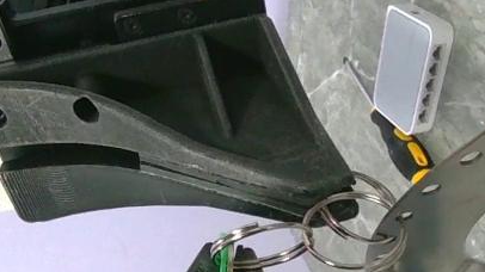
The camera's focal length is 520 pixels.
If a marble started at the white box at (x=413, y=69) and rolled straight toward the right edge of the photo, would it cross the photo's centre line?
no
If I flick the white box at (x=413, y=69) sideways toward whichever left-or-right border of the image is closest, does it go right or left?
right
